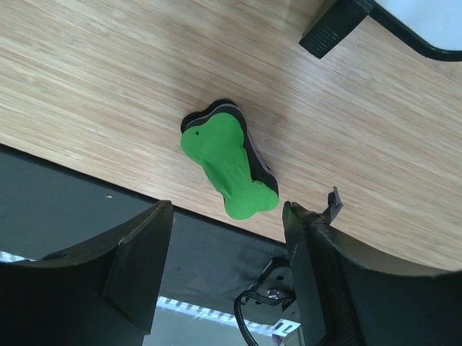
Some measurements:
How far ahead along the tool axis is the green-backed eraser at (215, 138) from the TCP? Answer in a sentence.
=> Along where the gripper points, the separation between its tips and the green-backed eraser at (215, 138) is 1.3 in.
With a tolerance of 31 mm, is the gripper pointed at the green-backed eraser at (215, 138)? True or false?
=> True.
